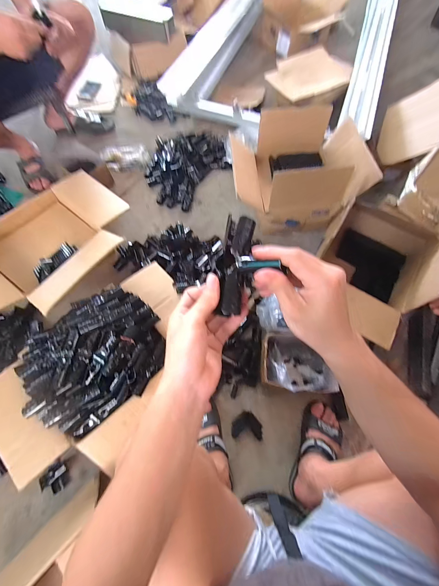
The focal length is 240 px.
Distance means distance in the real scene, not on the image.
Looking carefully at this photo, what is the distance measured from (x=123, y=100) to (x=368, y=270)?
149.1 centimetres

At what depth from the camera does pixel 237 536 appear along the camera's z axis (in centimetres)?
38.4

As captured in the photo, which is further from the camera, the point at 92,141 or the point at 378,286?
the point at 92,141

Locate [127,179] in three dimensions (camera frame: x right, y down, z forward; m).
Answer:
(-0.417, -0.511, 1.082)

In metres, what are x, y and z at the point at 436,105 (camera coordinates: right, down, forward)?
(0.836, -0.720, 0.924)

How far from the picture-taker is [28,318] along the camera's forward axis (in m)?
0.756

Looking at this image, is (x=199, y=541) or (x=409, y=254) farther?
(x=409, y=254)

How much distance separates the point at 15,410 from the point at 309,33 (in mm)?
2322

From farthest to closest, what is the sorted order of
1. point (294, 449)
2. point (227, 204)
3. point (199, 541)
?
point (227, 204) > point (294, 449) > point (199, 541)

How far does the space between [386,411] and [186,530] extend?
0.274 m

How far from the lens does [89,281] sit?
828 mm

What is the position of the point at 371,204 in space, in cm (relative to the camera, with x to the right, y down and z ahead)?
(75.7, -43.9, 119.7)

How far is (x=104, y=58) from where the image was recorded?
4.909ft

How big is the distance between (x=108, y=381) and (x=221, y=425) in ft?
1.127

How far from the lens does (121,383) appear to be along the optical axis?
59.4 cm

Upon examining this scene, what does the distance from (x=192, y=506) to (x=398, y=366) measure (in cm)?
78.2

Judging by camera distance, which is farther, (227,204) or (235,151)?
(227,204)

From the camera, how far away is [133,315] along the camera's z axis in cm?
61.1

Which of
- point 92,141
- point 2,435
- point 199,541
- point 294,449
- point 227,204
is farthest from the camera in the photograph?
point 92,141

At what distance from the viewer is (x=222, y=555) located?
0.336 metres

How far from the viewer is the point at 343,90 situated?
1068 mm

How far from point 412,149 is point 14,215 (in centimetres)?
153.9

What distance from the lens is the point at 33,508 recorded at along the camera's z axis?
24.54 inches
